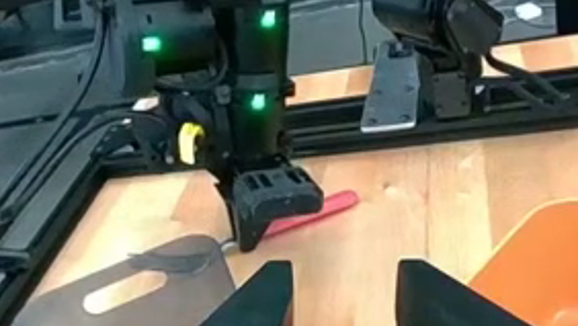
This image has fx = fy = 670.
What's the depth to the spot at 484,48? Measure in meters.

0.551 meters.

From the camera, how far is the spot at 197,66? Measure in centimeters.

44.7 centimeters.

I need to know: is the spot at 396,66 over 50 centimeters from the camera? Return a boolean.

True

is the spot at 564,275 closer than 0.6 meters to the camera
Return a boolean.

True

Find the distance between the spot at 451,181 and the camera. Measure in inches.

21.6 inches.

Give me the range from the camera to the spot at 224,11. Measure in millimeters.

448 millimeters.

